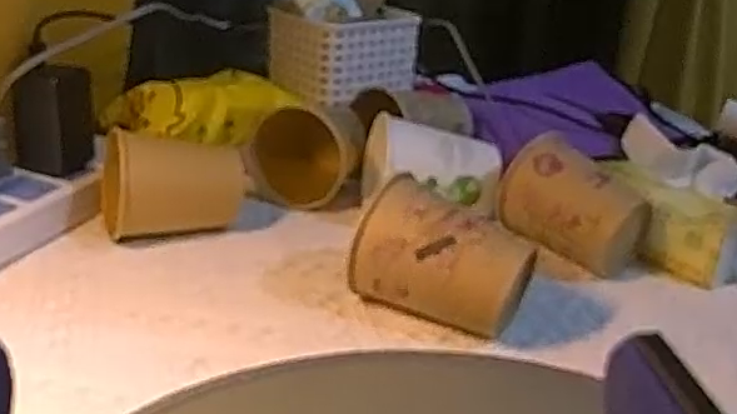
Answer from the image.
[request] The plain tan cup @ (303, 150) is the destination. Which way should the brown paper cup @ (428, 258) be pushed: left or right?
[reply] Left.
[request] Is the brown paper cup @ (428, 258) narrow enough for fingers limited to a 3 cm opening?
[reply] No.
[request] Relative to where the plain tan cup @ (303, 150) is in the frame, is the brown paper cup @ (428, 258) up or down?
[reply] Down.
